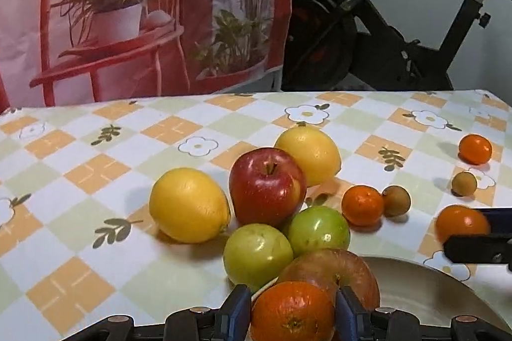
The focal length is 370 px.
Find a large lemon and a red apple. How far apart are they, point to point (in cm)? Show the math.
Large lemon: pixel (189, 208), depth ≈ 25.9 cm
Red apple: pixel (266, 181), depth ≈ 27.0 cm
Difference across the image ≈ 5.8 cm
Depth difference = 27.0 - 25.9 = 1.1 cm
Distance = √(difference across the image² + depth difference²) = √(5.8² + 1.1²) = 5.9 cm
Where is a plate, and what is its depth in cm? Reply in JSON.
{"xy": [427, 293], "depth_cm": 25.0}
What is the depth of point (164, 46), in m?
0.898
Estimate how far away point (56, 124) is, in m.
0.420
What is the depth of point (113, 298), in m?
0.240
